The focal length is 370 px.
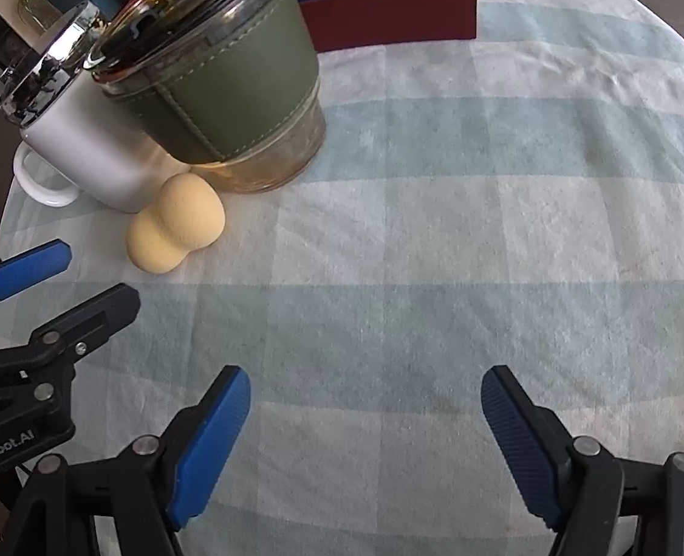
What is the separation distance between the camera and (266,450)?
147 millimetres

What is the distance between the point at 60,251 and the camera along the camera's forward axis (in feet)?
0.531

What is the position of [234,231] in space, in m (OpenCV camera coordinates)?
(-0.056, -0.024, 0.185)

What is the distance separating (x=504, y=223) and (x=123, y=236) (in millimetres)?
220

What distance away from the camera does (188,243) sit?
0.545 ft

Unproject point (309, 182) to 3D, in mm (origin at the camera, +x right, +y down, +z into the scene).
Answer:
(-17, -48, 182)

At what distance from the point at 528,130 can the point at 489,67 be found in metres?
0.052

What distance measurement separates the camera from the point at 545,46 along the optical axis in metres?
0.174

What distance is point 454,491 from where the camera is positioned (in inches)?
4.84

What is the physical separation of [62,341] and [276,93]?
0.390 feet

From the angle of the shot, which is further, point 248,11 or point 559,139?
point 559,139

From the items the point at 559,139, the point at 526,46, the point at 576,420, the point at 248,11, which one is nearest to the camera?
the point at 248,11

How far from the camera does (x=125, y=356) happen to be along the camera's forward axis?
182mm

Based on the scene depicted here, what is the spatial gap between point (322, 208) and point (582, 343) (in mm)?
131

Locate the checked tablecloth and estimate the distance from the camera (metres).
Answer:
[516, 191], 0.153 metres

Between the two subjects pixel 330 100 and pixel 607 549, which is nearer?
pixel 607 549

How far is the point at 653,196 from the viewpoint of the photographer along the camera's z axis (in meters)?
0.132

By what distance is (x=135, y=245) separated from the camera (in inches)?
6.41
